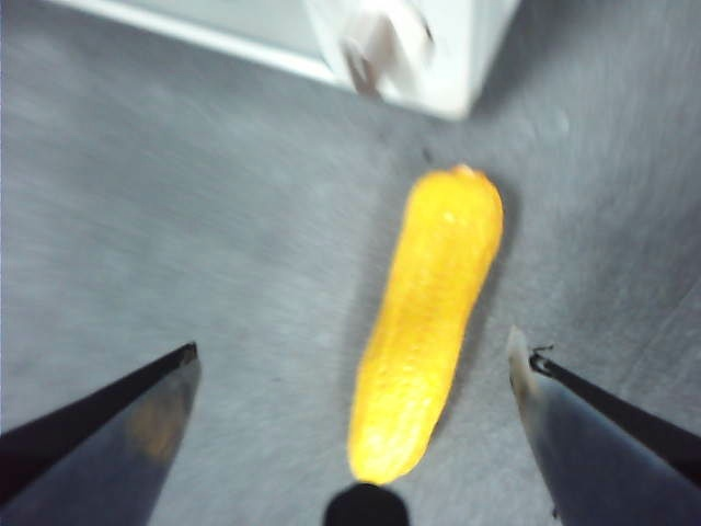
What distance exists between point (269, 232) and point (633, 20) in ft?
0.671

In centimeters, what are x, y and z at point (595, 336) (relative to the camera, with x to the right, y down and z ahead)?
(10.1, 3.3, 21.3)

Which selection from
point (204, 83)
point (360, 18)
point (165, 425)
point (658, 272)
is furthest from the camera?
point (204, 83)

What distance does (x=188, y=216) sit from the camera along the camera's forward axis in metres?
0.258

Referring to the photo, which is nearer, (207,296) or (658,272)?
(658,272)

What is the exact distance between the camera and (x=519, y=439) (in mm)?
211

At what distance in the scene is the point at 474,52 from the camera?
0.568ft

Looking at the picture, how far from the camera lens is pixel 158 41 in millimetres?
284

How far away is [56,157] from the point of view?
27.9cm

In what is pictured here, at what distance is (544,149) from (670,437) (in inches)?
6.76

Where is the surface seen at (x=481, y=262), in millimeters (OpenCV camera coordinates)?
(48, 0, 196)

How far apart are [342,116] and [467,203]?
93 mm

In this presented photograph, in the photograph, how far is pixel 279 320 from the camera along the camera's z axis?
0.239m

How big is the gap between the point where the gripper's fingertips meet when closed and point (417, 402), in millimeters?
66

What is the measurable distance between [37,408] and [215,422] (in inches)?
3.77

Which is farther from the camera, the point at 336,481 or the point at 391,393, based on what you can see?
the point at 336,481

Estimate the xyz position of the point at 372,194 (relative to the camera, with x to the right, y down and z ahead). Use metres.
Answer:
(0.007, -0.033, 0.243)

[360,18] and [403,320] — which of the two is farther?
[403,320]

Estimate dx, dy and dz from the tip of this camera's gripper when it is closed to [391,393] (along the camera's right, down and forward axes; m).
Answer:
(0.013, 0.025, 0.056)

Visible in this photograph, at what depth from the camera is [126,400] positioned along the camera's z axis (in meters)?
0.095

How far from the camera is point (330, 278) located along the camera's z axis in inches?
9.40

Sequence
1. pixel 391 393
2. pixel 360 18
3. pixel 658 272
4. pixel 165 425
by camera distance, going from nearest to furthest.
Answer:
1. pixel 165 425
2. pixel 360 18
3. pixel 391 393
4. pixel 658 272

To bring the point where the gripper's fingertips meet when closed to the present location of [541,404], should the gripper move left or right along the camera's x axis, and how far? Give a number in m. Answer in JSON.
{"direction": "right", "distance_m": 0.042}

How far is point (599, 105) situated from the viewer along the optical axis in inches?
9.15

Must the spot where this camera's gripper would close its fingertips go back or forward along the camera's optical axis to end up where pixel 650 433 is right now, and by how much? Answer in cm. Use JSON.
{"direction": "back", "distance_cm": 4.6}

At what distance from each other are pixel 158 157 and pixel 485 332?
19.3 cm
